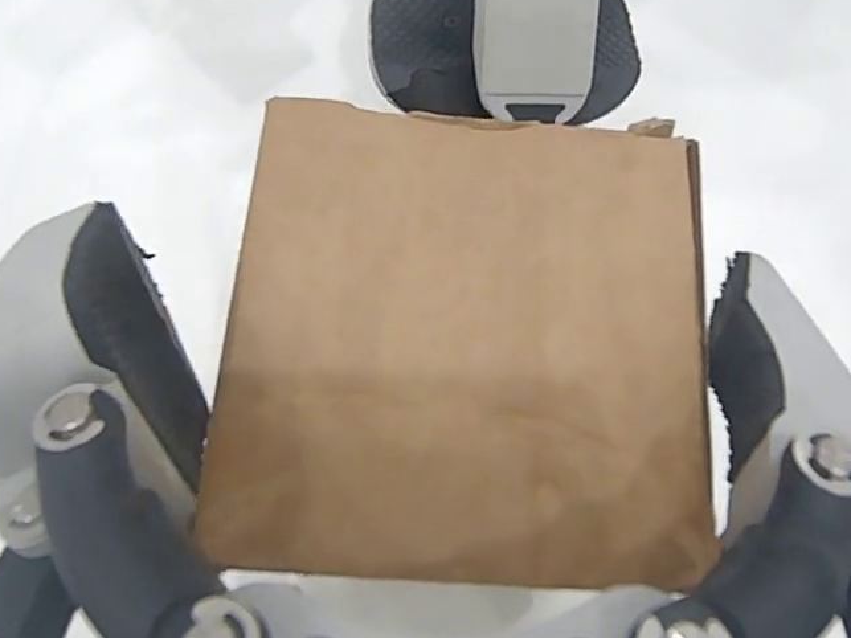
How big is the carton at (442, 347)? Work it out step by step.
Actual size ≈ 8.0 cm
Opposite edges: (227, 329), (704, 369)
Size in the image = √((704 − 227)² + (369 − 329)²) = 479 px
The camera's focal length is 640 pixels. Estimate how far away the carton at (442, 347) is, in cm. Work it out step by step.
Distance = focal length × actual size ÷ size in the image = 640 × 8.0 ÷ 479 = 10.7 cm
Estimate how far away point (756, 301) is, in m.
0.105
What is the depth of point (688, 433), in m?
0.101
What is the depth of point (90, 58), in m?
0.232
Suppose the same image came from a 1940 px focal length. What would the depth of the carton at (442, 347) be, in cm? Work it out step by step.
Distance = focal length × actual size ÷ size in the image = 1940 × 8.0 ÷ 479 = 32.4 cm
